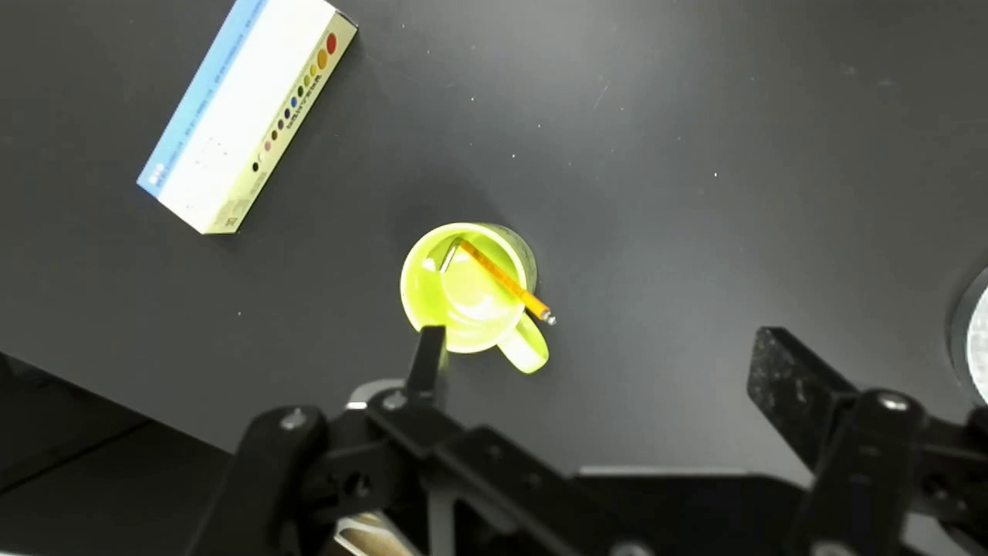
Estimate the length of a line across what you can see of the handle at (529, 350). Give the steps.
Physical size ~ 3.4 cm
Endpoints: (512, 330), (542, 365)
Size in the image = sqrt((542 - 512)**2 + (365 - 330)**2) = 46 px
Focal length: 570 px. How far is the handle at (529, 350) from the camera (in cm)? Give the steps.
Distance from the camera = focal length * physical size / size in the image = 570 * 3.4 / 46 = 42.1 cm
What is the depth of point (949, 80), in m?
0.40
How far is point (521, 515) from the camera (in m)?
0.08
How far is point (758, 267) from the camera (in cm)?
43.7
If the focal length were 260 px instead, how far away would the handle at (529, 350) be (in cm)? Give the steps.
Distance from the camera = focal length * physical size / size in the image = 260 * 3.4 / 46 = 19.2 cm
